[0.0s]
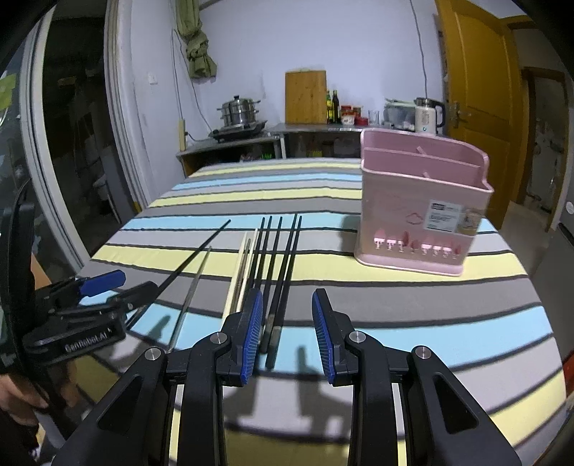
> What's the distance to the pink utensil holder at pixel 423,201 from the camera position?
about 6.9 in
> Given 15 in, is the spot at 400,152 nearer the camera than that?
yes
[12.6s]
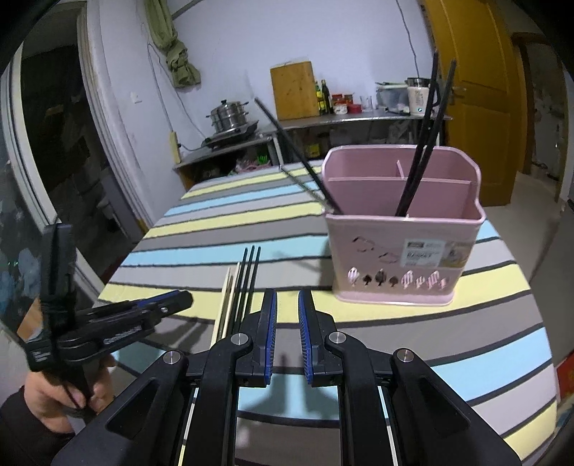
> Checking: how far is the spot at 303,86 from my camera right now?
about 48.8 in
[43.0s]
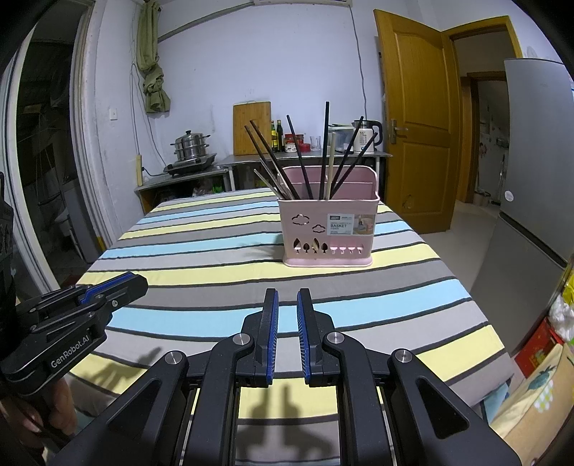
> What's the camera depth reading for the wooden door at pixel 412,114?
about 48.3 in
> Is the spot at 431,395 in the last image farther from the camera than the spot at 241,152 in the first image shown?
no
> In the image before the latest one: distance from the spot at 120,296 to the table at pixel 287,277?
about 12.7 in
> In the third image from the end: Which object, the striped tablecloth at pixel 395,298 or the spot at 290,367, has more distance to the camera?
the striped tablecloth at pixel 395,298
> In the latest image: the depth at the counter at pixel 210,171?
about 50.6 in
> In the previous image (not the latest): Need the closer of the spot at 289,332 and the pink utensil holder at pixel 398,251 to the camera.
the pink utensil holder at pixel 398,251
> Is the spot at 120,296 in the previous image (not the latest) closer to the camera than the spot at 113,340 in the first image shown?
no
